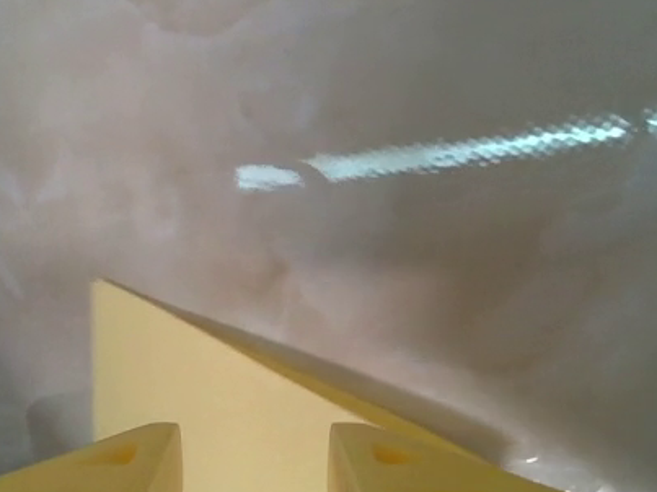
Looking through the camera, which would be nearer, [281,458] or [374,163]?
[374,163]

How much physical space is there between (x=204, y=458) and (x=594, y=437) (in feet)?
0.256

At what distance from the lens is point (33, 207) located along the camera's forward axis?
5.70 inches

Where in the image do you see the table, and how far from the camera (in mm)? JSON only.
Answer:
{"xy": [465, 152], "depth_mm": 94}

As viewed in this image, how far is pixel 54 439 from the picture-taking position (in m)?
0.165

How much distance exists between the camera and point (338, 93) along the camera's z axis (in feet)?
0.329

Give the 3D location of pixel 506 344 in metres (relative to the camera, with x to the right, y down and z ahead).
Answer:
(0.026, 0.014, 0.099)

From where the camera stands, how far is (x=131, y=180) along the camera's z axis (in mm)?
127

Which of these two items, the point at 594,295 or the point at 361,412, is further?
the point at 361,412

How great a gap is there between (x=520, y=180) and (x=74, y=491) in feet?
0.225

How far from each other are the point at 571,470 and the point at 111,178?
0.098 metres

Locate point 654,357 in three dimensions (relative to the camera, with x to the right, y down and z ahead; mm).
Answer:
(42, 14, 89)

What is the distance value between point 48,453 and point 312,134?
12.2 cm

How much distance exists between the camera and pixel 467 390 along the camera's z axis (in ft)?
0.339

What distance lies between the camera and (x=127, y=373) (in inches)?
5.62

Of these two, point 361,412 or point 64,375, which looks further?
point 64,375

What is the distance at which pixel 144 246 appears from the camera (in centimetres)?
13.0

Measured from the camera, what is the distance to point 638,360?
90 millimetres
